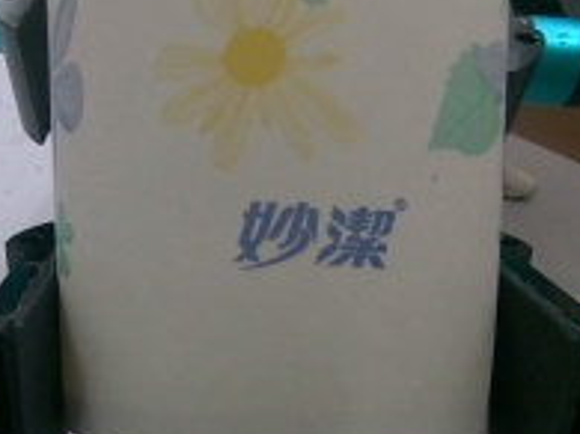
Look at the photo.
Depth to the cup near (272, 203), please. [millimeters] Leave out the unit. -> 61
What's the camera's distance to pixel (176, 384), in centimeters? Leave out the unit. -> 6.5
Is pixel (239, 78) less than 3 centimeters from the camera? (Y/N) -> N.
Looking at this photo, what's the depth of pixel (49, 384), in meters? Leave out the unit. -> 0.069
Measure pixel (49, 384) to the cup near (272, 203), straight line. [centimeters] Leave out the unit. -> 3.3
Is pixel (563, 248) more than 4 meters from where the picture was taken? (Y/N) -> N.
